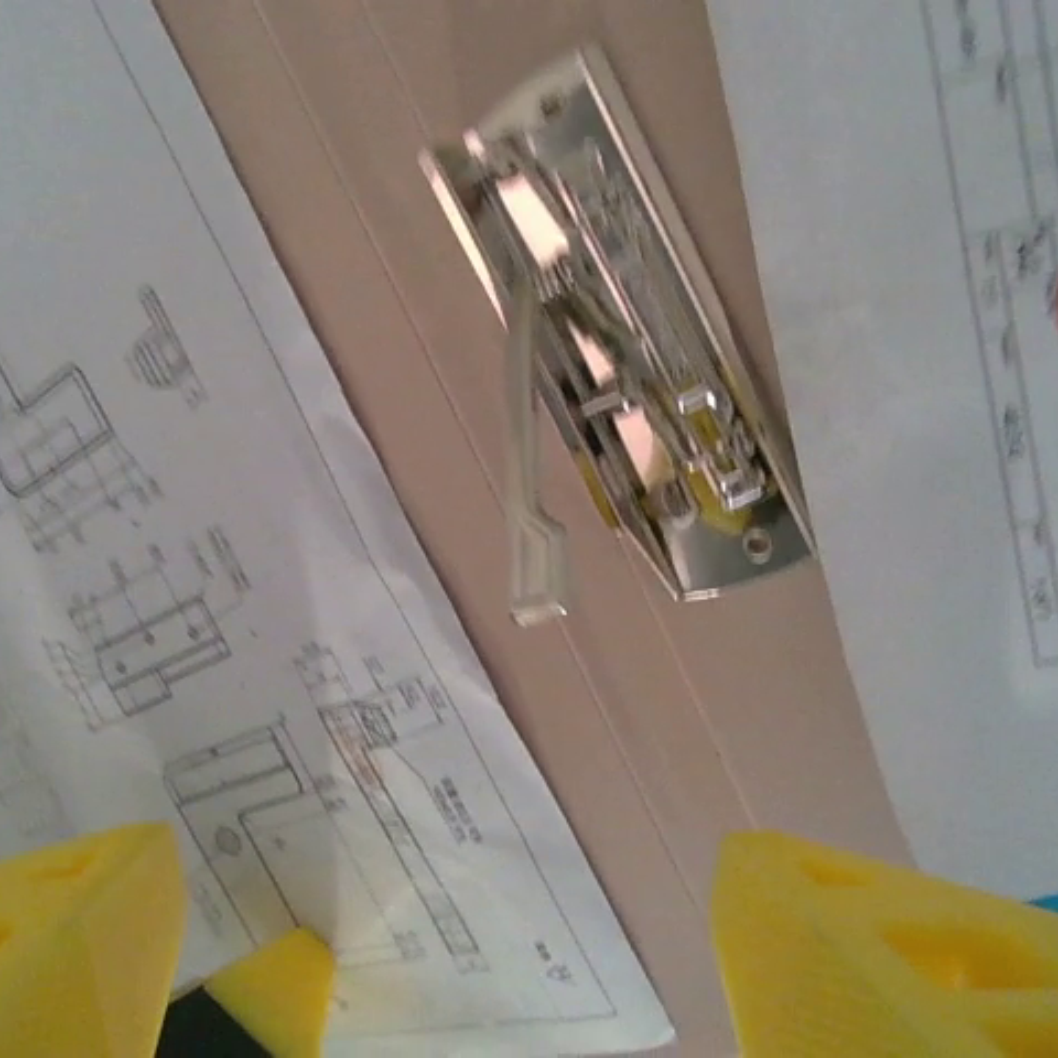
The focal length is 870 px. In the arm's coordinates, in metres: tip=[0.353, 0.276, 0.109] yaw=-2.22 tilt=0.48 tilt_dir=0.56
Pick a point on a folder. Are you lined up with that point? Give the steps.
Folder: pixel (378, 265)
Where the gripper would land: (653, 607)
Gap right in the image ≈ -0.060 m
Gap up in the image ≈ 0.066 m
Image right, in the arm's axes = (cos(yaw), sin(yaw)) = (cos(-2.22), sin(-2.22)) = (-0.605, -0.797)
Image up, in the arm's axes = (-sin(yaw), cos(yaw)) = (0.797, -0.605)
Move = gap right * image right + gap up * image up = -0.060 * (-0.605, -0.797) + 0.066 * (0.797, -0.605) = (0.089, 0.008) m
New position = tip + move = (0.353, 0.276) + (0.089, 0.008) = (0.442, 0.284) m
Distance to move = sqrt(0.089^2 + 0.008^2) = 0.089 m
Lined up (within 0.02 m)? 0.089 >= 0.02, so no
